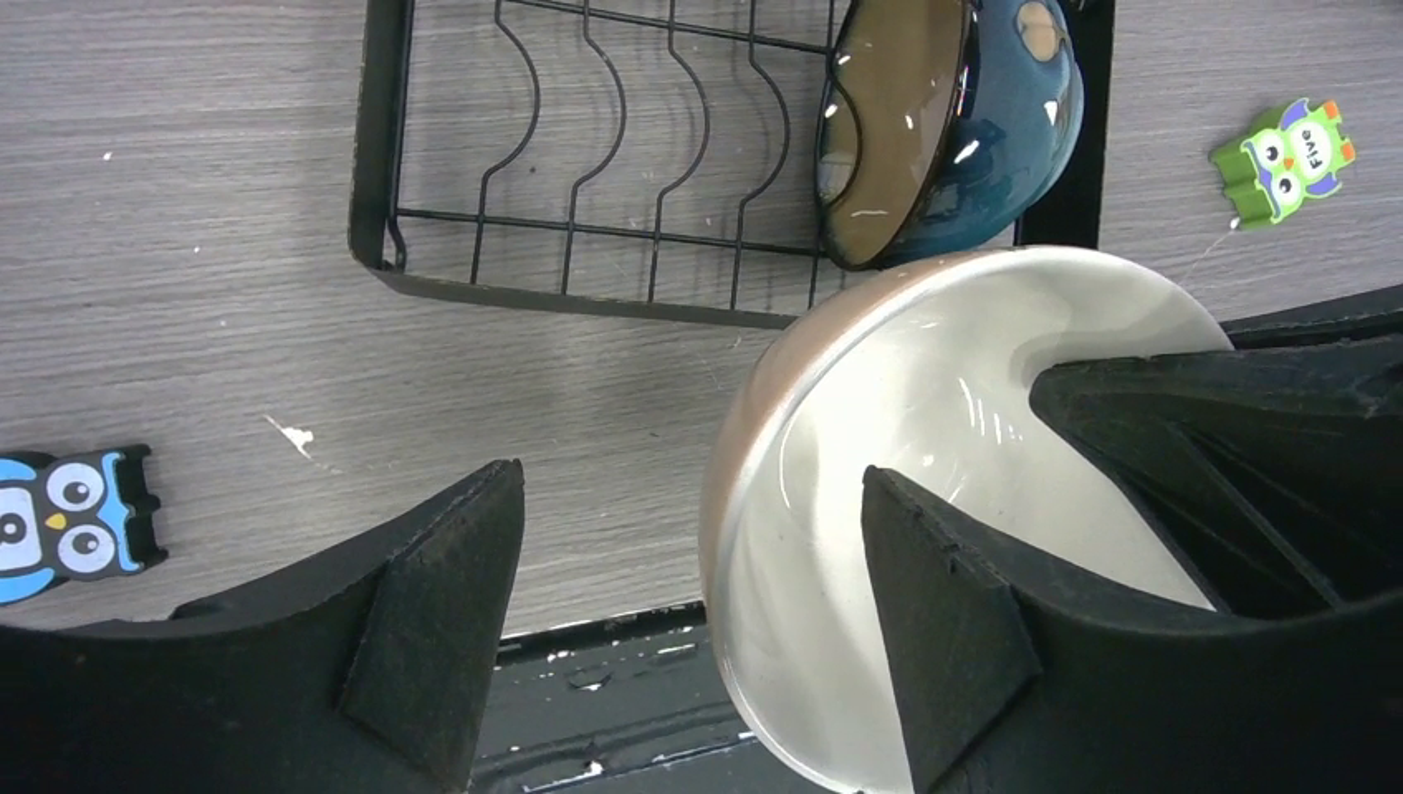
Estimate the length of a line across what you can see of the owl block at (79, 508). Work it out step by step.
Real span ≈ 4.5 cm
Edge pixels: (77, 456), (82, 580)
Span in pixels = √((82 − 77)² + (580 − 456)²) = 124 px
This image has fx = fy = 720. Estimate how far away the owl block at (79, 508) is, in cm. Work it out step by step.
Depth = focal length × real span / span in pixels = 720 × 4.5 / 124 = 26.1 cm
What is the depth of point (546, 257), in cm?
31.0
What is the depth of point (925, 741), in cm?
10.8
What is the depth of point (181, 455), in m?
0.280
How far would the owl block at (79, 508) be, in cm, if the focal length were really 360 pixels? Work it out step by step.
Depth = focal length × real span / span in pixels = 360 × 4.5 / 124 = 13.1 cm
